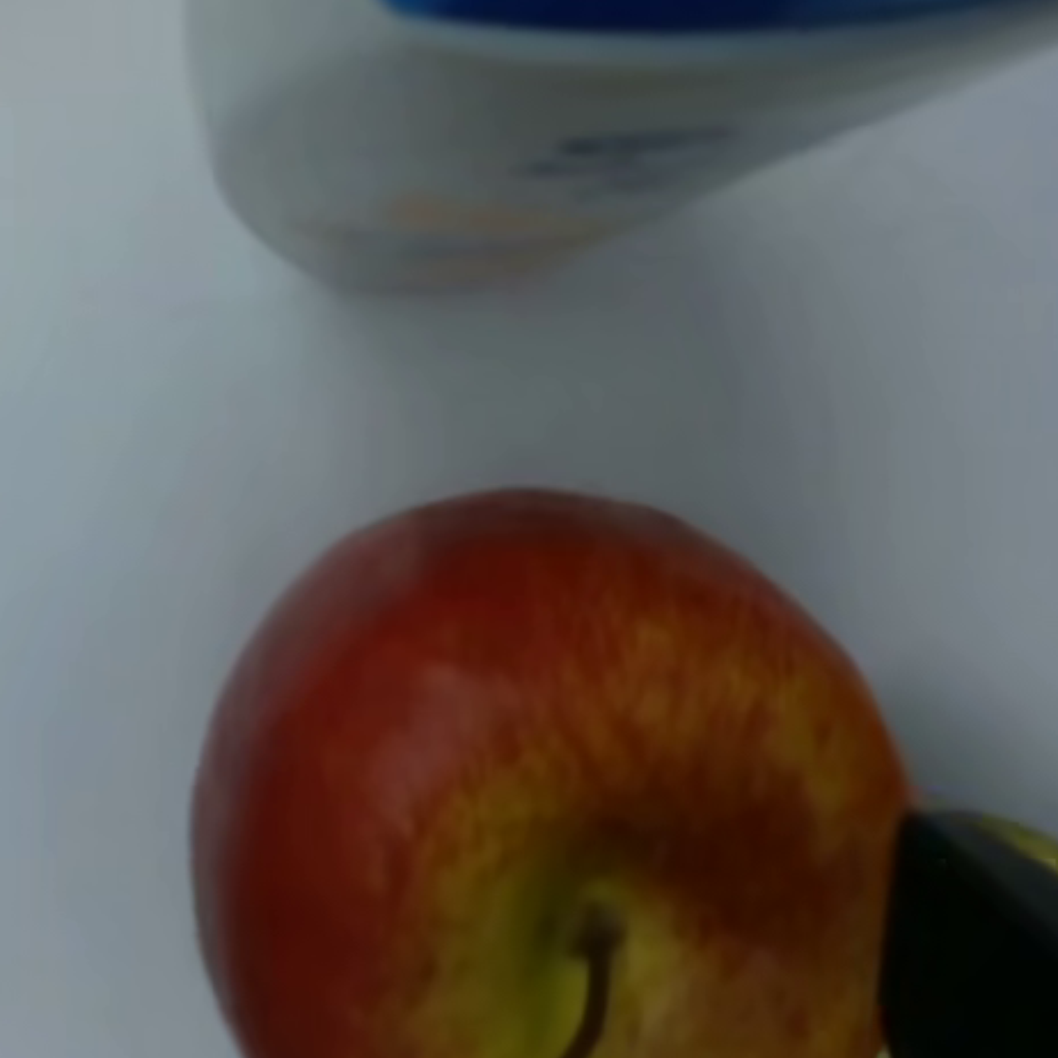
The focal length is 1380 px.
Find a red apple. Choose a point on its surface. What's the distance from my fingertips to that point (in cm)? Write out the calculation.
Where the fingertips would meet: at (413, 891), depth ≈ 12.0 cm
Red apple: at (541, 784), depth ≈ 12.6 cm
Ahead = object depth - fingertip depth = 12.6 - 12.0 = 0.6 cm
Right of the fingertips ≈ 1.2 cm
Down from the fingertips ≈ -0.8 cm
Total distance = √(ahead² + right² + down²) = √(0.6² + 1.2² + (-0.8)²) = 1.6 cm
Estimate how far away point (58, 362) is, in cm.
18.7
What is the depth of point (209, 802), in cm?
14.8
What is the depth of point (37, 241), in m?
0.185
